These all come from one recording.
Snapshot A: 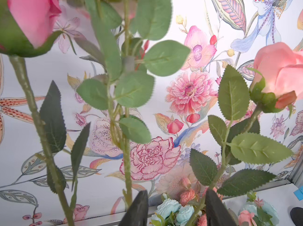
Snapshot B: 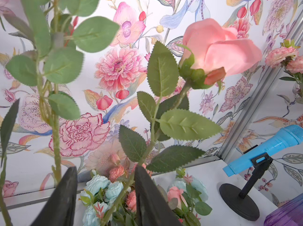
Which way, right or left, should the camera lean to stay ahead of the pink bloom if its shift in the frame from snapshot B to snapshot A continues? Right
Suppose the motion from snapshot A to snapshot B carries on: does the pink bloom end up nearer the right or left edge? Left
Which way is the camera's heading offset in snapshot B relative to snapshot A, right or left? Right
